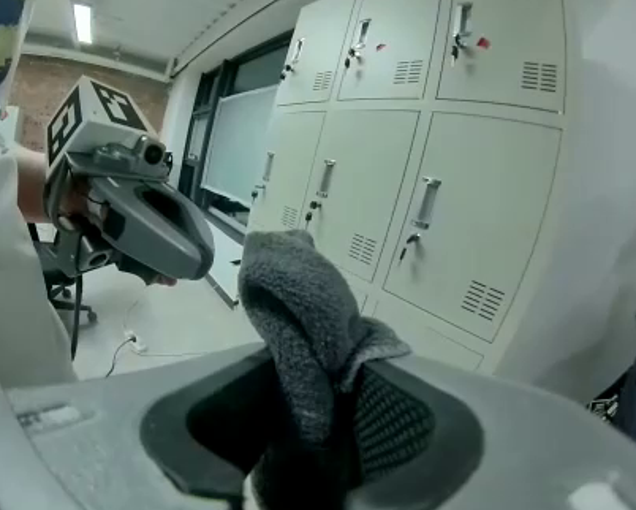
Prompt: Work out whether the surface at column 193, row 24 or the surface at column 439, row 290 is the more distant one.
Response: surface at column 193, row 24

Prompt: Given the surface at column 484, row 192 and the surface at column 174, row 308, return the one closer to the camera.
Response: surface at column 484, row 192

Prompt: What's the camera's distance to the surface at column 287, row 266, in inches? Roughly is fine. Just the number.
Response: 4

Prompt: Let me know the depth of the surface at column 519, row 182. Answer in inches. Roughly is fine. Just the number.
Response: 14

Prompt: I want to know how far the surface at column 252, row 45 is from the camera. Answer in inches. Roughly is fine. Just the number.
Response: 89

Prompt: How far is the surface at column 252, row 45 located from the surface at column 193, row 24, in inches? Roughly is fine. Just the number.
Response: 40

